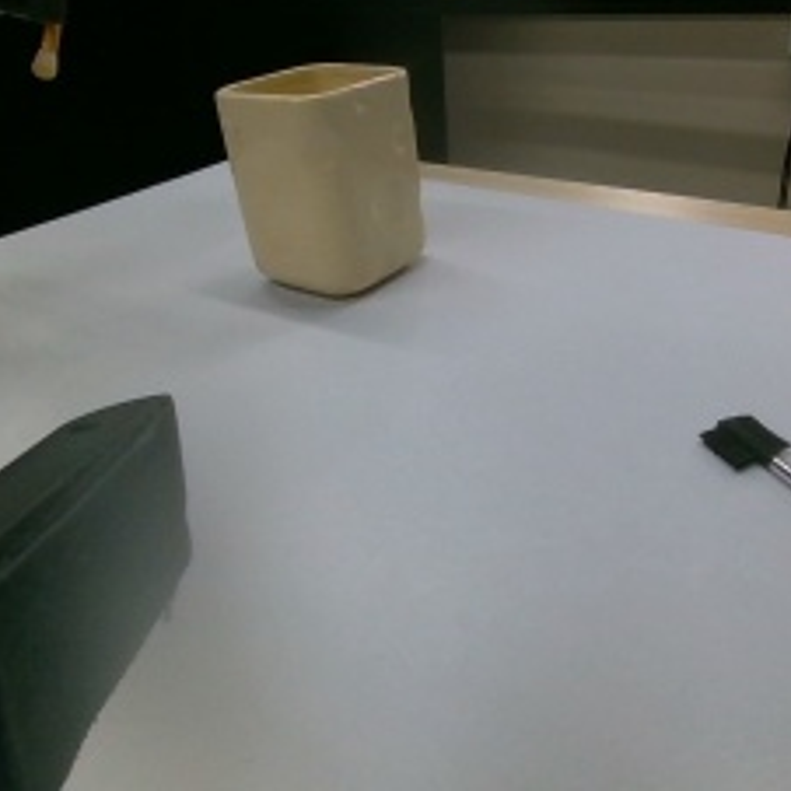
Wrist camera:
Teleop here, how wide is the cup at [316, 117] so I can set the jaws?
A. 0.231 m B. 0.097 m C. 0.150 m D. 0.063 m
B

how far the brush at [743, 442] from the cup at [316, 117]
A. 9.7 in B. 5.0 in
A

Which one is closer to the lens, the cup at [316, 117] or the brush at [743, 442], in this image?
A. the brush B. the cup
A

